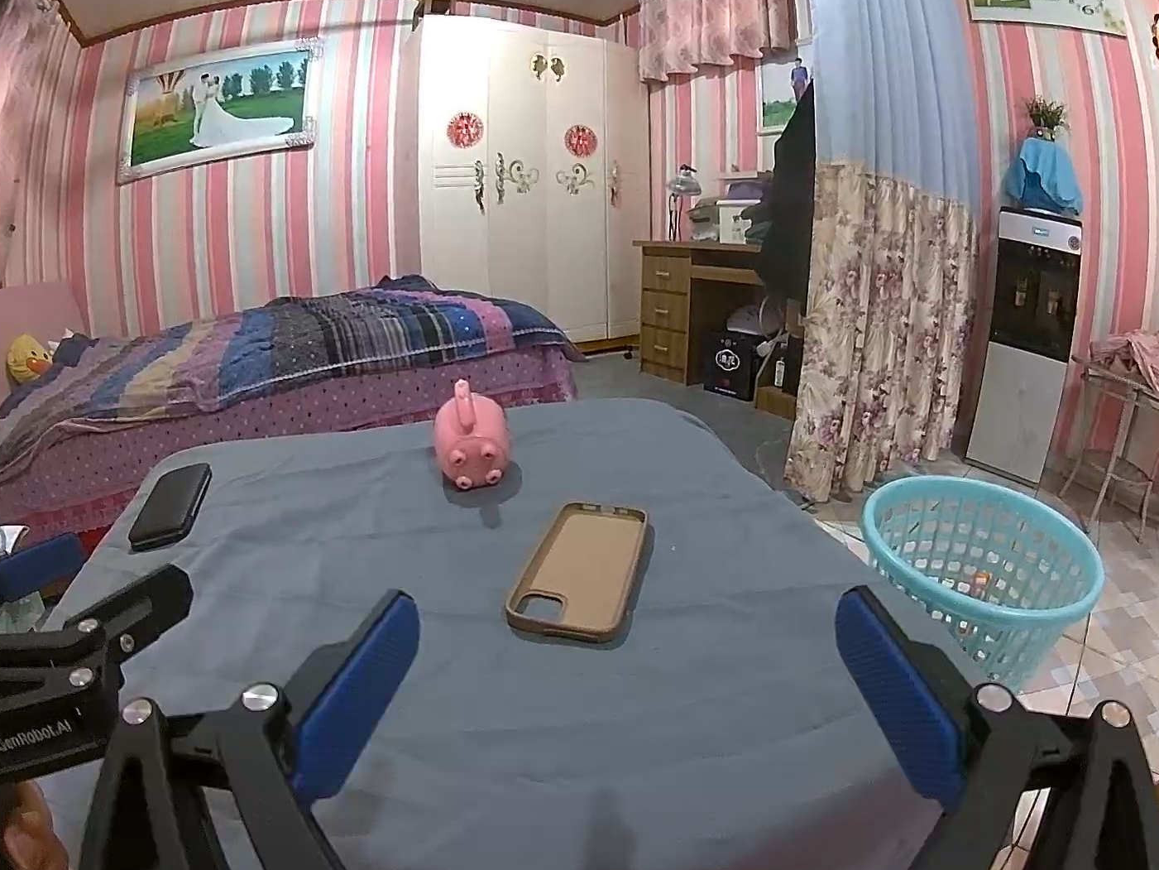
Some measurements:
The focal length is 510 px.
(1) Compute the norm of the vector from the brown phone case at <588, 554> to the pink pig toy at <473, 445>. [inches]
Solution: 6.3 inches.
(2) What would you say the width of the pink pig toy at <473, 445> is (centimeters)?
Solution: 7.3 centimeters.
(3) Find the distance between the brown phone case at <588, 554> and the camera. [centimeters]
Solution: 37.7 centimeters.
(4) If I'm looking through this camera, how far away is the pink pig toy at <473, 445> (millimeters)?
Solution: 457 millimeters.
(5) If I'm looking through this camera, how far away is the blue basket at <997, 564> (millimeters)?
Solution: 449 millimeters.
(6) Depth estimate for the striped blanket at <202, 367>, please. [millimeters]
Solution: 990 millimeters.
